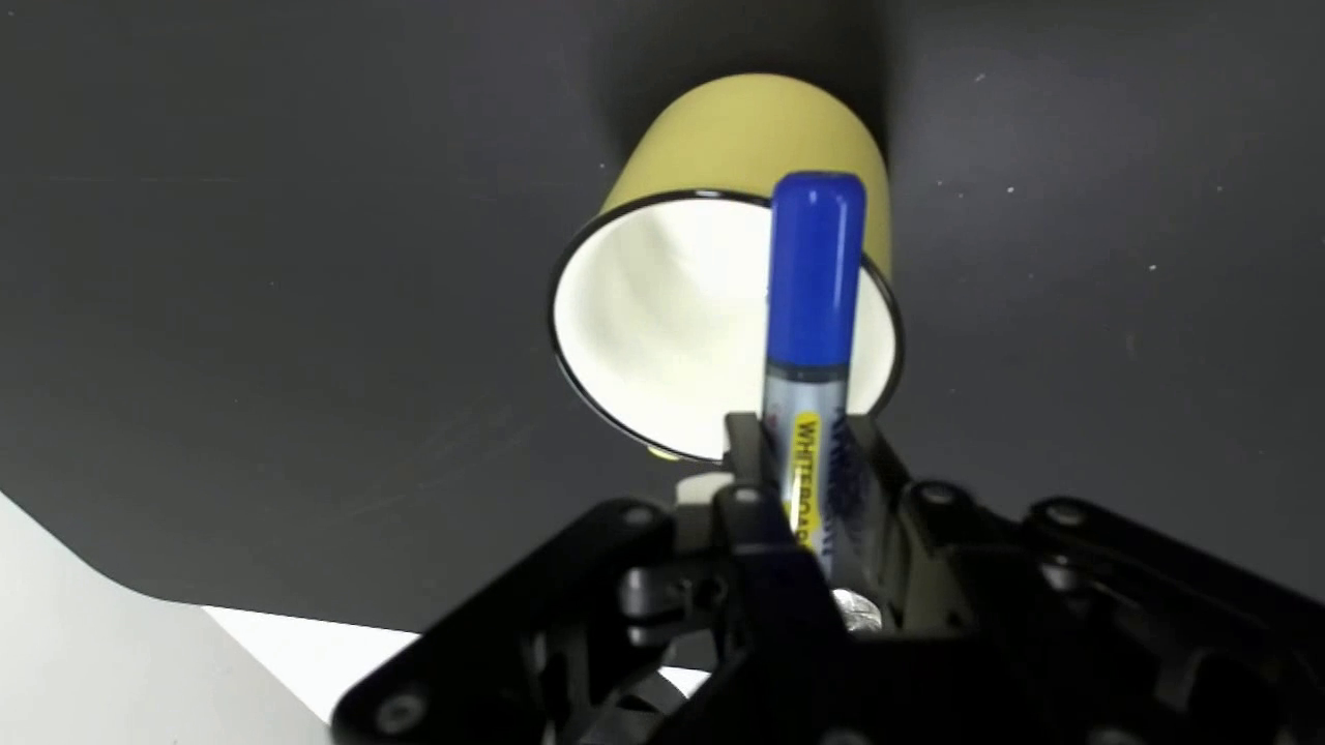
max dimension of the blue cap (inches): 1.4
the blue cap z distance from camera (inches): 5.4
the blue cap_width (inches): 0.7
